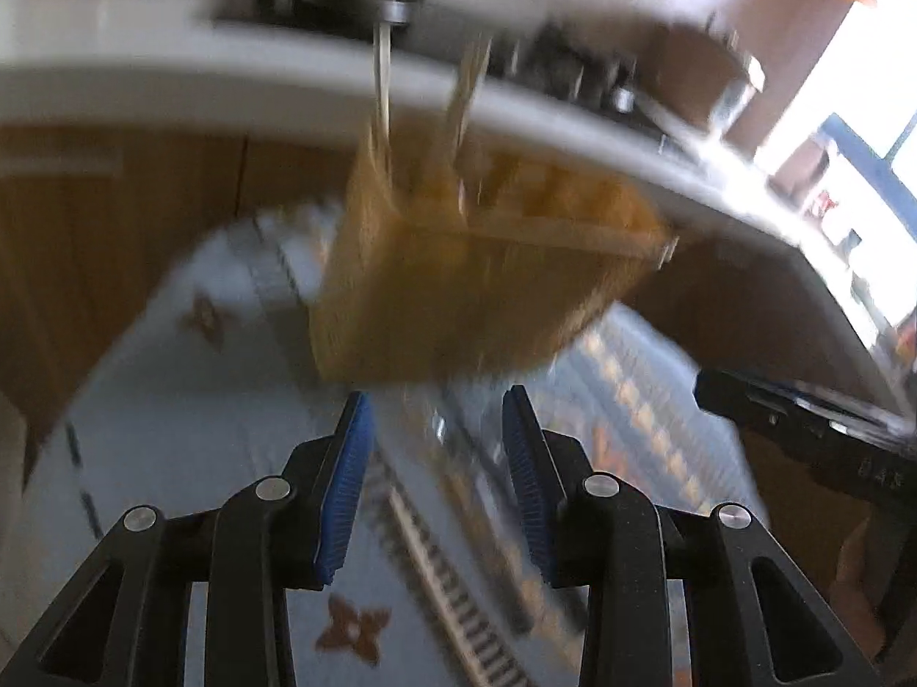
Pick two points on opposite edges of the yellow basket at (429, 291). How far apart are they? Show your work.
Physical size ≈ 14.6 cm
Opposite edges: (463, 375), (527, 158)
Size in the image = √((527 − 463)² + (375 − 158)²) = 226 px
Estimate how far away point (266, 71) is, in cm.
27.1
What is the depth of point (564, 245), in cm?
21.1
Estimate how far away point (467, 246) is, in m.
0.19
